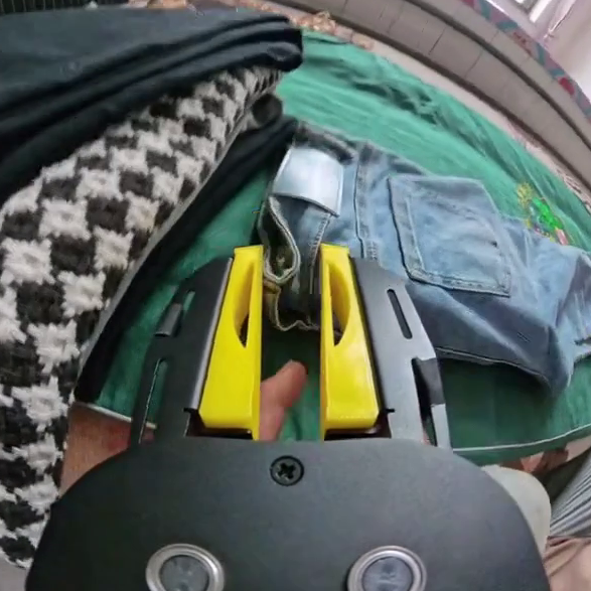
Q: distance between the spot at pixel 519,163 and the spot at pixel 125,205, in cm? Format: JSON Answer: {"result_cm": 113.6}
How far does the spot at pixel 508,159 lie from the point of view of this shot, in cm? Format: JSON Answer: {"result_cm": 71.6}
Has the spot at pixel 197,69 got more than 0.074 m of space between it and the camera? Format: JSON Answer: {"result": true}
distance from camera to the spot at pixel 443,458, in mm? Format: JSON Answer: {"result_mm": 53}
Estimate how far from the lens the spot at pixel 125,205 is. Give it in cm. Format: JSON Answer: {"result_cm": 14.7}
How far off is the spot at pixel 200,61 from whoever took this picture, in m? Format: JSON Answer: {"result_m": 0.190}
